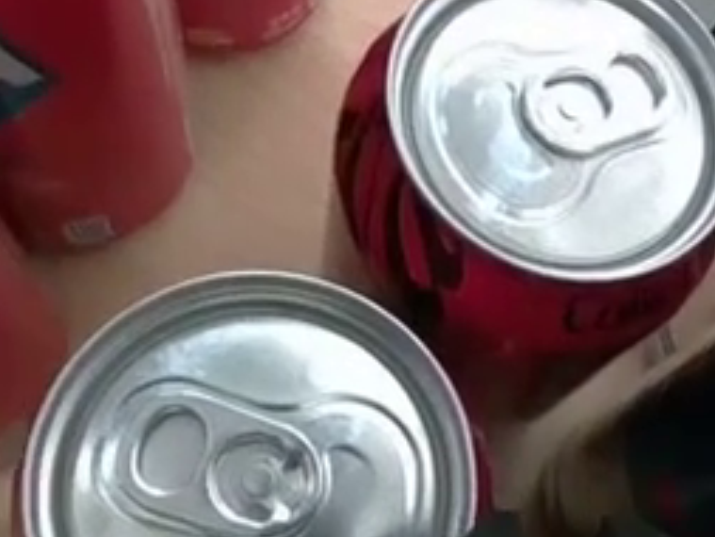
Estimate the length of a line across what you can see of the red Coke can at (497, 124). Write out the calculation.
Actual size: about 5.7 cm
Edge pixels: (399, 26), (679, 306)
Size in the image = sqrt((679 - 399)^2 + (306 - 26)^2) = 396 px
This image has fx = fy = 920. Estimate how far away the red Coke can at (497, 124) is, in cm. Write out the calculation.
Distance from the camera = focal length * actual size / size in the image = 920 * 5.7 / 396 = 13.2 cm
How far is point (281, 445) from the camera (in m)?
0.111
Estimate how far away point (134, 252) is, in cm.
23.5
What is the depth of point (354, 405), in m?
0.115
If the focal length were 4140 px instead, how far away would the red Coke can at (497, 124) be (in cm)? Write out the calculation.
Distance from the camera = focal length * actual size / size in the image = 4140 * 5.7 / 396 = 59.6 cm
